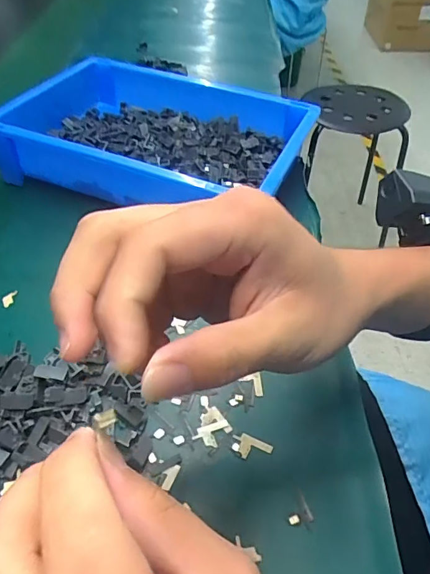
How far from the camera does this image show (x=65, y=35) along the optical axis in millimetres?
1301

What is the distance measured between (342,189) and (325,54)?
1065 mm

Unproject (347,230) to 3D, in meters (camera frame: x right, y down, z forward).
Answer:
(0.434, -0.187, 1.513)

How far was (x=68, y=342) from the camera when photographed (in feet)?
0.530

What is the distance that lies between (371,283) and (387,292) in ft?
0.046

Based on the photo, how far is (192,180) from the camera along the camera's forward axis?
0.403 metres

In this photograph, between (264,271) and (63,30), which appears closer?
(264,271)

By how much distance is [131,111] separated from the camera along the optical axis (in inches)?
22.45

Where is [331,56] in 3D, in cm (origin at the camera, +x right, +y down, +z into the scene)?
(60.1, -118.3, 235.5)

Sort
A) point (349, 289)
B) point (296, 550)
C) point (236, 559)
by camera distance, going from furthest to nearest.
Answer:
point (296, 550) > point (349, 289) > point (236, 559)

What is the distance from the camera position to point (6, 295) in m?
0.396

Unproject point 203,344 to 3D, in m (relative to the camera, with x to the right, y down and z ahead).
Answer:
(-0.004, 0.021, 0.169)

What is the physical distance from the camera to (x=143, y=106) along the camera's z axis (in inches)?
23.43

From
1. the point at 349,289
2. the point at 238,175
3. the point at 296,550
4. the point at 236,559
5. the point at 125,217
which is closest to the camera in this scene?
the point at 236,559

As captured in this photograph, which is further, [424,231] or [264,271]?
[424,231]

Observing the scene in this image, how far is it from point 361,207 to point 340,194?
0.298 ft

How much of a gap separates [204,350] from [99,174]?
320 mm

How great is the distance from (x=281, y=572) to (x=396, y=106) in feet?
4.170

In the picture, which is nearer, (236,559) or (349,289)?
(236,559)

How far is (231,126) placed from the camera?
54.8cm

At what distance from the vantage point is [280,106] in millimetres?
516

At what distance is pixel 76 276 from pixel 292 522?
0.684ft

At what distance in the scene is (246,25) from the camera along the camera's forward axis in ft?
2.840
